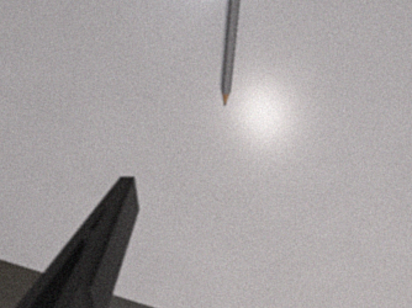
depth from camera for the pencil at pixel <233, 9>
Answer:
21.6 centimetres.
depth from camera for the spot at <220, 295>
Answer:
44.1 centimetres.
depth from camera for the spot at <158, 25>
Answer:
22.9 centimetres.
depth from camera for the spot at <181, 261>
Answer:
39.7 centimetres.
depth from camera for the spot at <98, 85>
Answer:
25.7 centimetres.
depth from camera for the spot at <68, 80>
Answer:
25.4 centimetres.
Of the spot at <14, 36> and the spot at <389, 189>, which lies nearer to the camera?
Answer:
The spot at <14, 36>.
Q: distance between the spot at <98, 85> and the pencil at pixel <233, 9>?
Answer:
12.7 centimetres.
